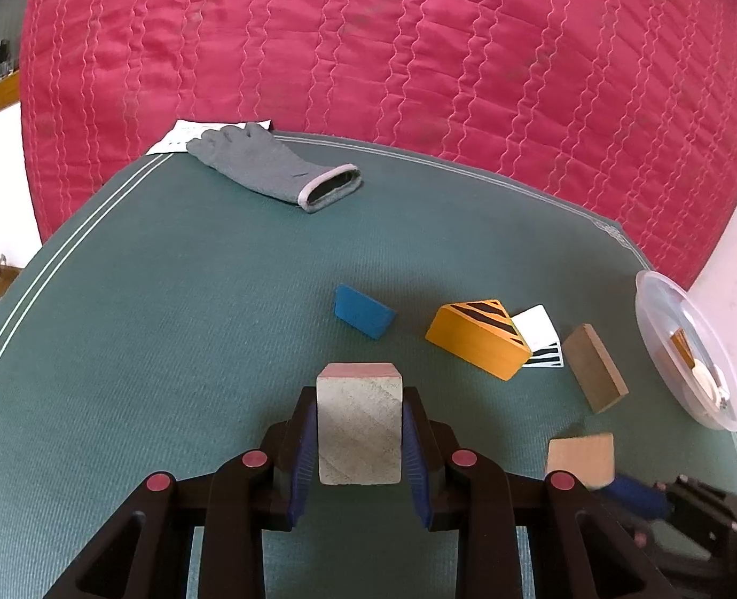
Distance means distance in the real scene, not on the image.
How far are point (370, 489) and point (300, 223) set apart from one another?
19.7 cm

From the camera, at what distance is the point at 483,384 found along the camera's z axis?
17.6 centimetres

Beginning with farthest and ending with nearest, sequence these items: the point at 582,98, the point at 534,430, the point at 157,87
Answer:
the point at 582,98 > the point at 157,87 > the point at 534,430

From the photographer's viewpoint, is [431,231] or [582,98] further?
[582,98]

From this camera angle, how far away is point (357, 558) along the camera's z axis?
10.1 cm

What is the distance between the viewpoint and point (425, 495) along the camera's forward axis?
70 mm

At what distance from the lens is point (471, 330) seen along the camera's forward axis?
171mm

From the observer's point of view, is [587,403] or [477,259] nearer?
[587,403]

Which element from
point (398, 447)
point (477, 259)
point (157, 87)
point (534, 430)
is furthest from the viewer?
point (157, 87)

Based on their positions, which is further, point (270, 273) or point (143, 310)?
point (270, 273)

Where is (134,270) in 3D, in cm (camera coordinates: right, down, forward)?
(-15.8, -2.1, 18.1)

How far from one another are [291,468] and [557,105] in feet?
1.811

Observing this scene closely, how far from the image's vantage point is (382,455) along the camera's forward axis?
106 mm

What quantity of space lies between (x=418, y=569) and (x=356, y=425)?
72mm

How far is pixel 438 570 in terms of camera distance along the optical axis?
10.0 cm

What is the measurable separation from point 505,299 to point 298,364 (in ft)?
0.536

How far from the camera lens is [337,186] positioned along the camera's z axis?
28.7 cm

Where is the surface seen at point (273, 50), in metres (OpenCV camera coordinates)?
(-0.123, -0.330, 0.329)

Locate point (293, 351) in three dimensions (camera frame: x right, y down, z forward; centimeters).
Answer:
(-3.9, 2.7, 16.7)

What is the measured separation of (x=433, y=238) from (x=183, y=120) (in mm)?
391

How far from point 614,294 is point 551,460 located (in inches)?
9.86

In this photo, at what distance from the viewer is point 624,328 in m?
0.252

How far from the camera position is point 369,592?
0.297 feet
